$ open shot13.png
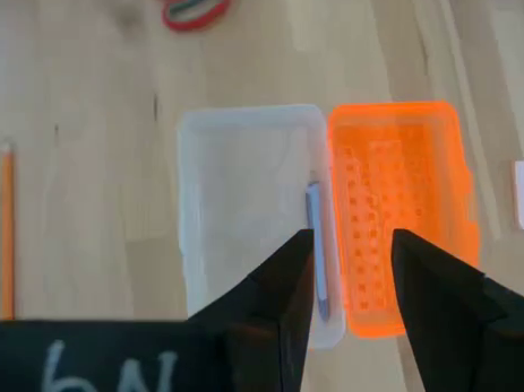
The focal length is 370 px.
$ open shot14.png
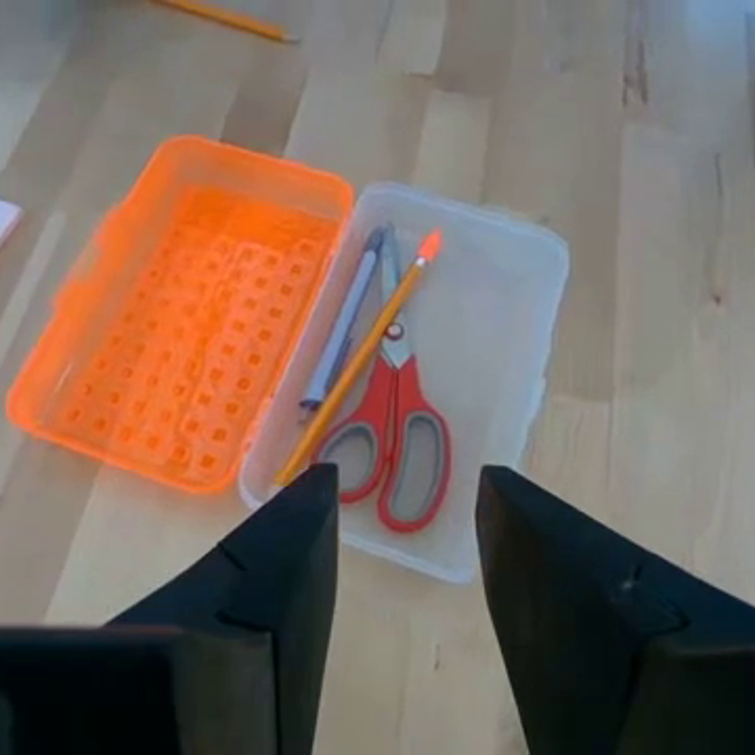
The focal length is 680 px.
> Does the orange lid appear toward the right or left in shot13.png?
right
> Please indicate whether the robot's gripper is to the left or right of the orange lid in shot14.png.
right
